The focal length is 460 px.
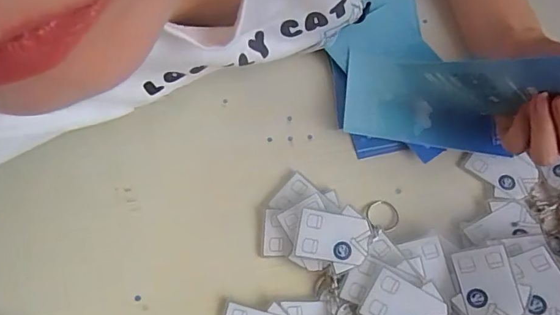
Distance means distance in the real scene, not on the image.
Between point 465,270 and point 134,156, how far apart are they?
255 millimetres

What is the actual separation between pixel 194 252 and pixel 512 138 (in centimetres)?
23.3

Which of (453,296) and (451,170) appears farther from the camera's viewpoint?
(451,170)

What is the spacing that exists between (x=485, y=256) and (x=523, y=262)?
0.079ft

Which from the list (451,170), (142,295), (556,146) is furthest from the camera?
(451,170)

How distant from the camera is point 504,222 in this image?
0.339 metres

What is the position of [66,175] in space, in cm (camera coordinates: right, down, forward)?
(-16.2, 1.4, 35.1)

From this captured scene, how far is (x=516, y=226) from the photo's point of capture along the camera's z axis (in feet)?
1.100

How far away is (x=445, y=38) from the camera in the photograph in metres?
0.414

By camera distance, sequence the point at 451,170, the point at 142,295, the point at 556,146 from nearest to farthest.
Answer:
the point at 556,146 → the point at 142,295 → the point at 451,170

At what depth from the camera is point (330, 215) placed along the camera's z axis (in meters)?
0.327

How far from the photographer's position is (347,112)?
0.358 m

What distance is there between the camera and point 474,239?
1.095 ft

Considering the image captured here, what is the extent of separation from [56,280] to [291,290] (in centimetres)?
16.7

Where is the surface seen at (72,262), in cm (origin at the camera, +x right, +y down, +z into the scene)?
(-14.9, 7.5, 33.3)

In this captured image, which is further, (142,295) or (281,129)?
(281,129)

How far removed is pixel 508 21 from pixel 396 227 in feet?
0.625

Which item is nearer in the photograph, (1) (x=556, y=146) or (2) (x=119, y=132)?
(1) (x=556, y=146)

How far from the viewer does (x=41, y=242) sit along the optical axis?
13.30 inches

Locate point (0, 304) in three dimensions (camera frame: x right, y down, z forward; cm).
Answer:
(-19.4, 10.2, 32.2)

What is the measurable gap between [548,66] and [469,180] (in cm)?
12.1

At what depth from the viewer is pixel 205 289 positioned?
1.074ft

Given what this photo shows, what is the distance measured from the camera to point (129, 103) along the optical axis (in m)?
0.312
